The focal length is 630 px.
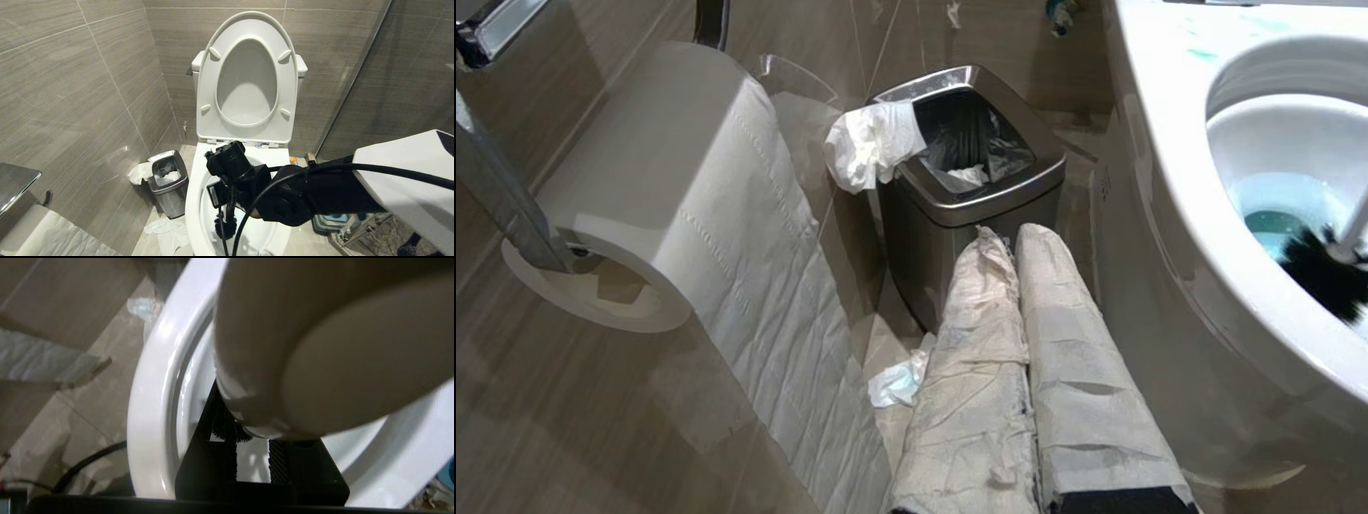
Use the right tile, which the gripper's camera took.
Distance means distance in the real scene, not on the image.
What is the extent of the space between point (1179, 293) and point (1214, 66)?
23.4cm

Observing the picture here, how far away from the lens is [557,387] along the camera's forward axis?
301 mm

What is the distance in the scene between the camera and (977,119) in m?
0.793

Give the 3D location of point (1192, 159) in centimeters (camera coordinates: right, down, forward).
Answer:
(22.7, -7.9, 49.8)

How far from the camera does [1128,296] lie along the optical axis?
60.9 cm

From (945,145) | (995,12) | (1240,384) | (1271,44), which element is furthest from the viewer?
(995,12)

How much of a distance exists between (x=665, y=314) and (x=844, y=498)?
0.291 meters

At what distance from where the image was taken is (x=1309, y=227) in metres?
0.665

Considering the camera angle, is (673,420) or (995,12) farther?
(995,12)

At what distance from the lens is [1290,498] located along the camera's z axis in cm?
70.9

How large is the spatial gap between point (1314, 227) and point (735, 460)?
63.2 centimetres

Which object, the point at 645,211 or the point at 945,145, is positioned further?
the point at 945,145

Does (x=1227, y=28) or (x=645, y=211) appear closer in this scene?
(x=645, y=211)

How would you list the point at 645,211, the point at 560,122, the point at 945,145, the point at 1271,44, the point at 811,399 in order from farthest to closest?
the point at 945,145
the point at 1271,44
the point at 811,399
the point at 560,122
the point at 645,211

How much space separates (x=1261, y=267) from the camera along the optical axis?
0.424 metres

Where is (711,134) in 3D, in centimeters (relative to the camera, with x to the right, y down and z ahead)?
(-7.5, -4.6, 24.3)

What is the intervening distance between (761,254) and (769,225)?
0.013 meters

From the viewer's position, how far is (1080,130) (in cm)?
117.5

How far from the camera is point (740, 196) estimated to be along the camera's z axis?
0.255 m

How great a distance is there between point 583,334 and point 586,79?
0.395 feet

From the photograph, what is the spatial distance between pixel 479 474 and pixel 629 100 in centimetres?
16.3

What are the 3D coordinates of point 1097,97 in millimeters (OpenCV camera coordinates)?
(344, -296, 1155)

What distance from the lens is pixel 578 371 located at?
31.3 cm
